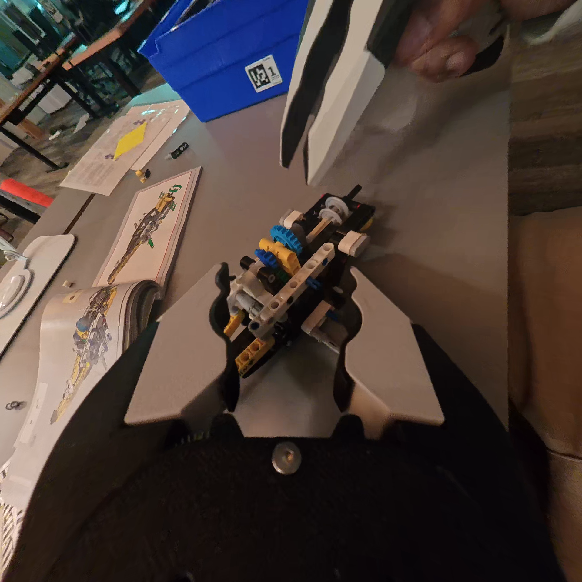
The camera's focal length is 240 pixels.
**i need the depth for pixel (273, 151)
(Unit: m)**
0.282 m from the camera.

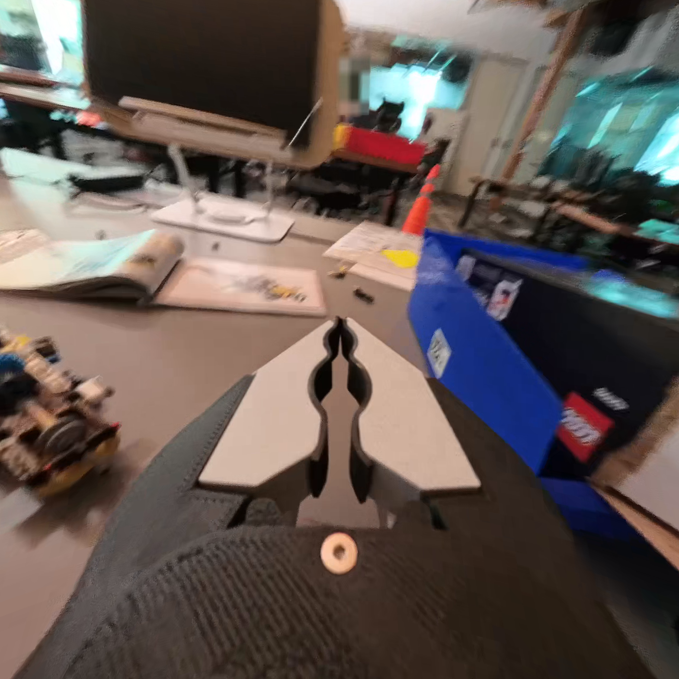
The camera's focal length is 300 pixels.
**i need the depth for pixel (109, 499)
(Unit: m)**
0.162 m from the camera.

